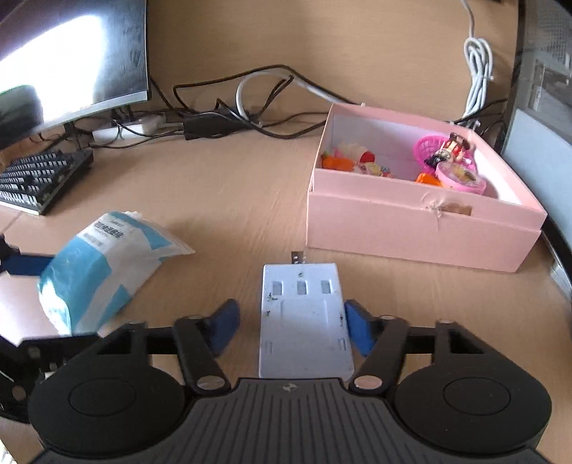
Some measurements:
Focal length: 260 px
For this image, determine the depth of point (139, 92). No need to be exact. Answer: 0.30m
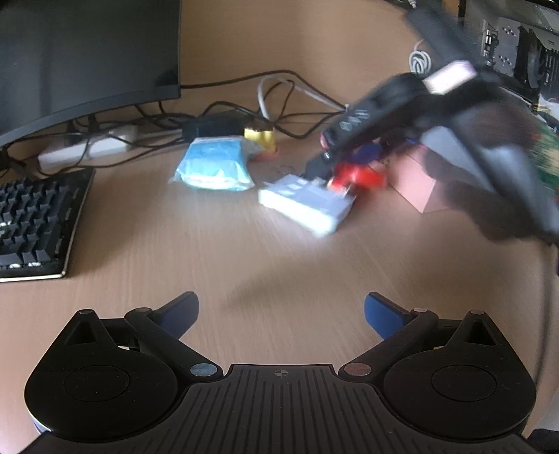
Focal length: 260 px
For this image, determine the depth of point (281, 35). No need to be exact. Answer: 0.36m
